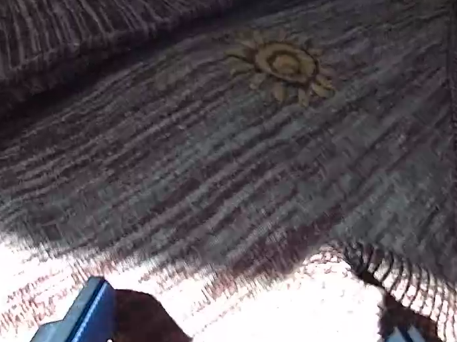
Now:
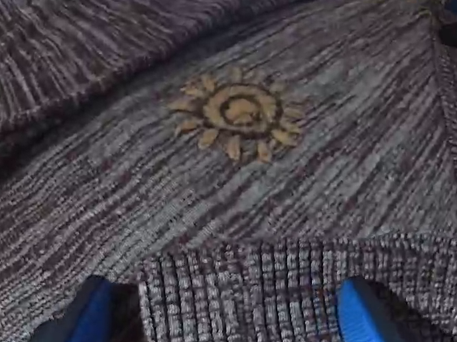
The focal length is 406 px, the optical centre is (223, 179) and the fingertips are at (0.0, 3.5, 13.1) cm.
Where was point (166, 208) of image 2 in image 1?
[221, 129]
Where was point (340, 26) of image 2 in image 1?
[370, 10]
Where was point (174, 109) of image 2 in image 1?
[230, 53]
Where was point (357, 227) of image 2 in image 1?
[373, 168]
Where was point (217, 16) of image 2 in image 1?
out of view
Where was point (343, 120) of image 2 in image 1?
[367, 86]
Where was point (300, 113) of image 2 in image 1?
[332, 73]
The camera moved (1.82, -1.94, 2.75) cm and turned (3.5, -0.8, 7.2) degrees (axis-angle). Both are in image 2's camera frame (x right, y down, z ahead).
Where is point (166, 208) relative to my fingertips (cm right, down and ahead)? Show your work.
Match in image 1: (221, 129)
Lens distortion: small
Without the rotation = (221, 129) rotated by (-3.5, 0.8, -7.2) degrees = (222, 154)
Parallax in x = 222 − 166 = 56 px
Pixels from centre = 222 − 223 = -1 px
Depth = (focal length × move right − pixels from centre × move ahead) ÷ parallax = (406 × 1.82 − (-1) × 2.75) ÷ 56 = (738.92 − (-2.75)) ÷ 56 = 741.67 ÷ 56 = 13.2 cm
Right of the camera = (x − centre x) × depth ÷ focal length = (166 − 223) × 13.2 ÷ 406 = -1.9 cm
Down from the camera = (y − centre y) × depth ÷ focal length = (208 − 179) × 13.2 ÷ 406 = 0.9 cm
From the fingertips = (right, down, depth) − fingertips = (-1.9, 0.9, 13.2) − (0.0, 3.5, 13.1) = (-1.9, -2.6, 0.1) cm
Would closing now pinch that exact spot? no
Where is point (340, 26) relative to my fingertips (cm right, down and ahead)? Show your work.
Match in image 1: (370, 10)
Lens distortion: too large to triangulate
Depth ≈ 21.6 cm
Right of the camera ≈ 6.7 cm
Down from the camera ≈ -8.9 cm
From the fingertips = (right, down, depth) − fingertips = (6.7, -8.9, 21.6) − (0.0, 3.5, 13.1) = (6.7, -12.4, 8.5) cm
Would closing now pinch that exact spot? no
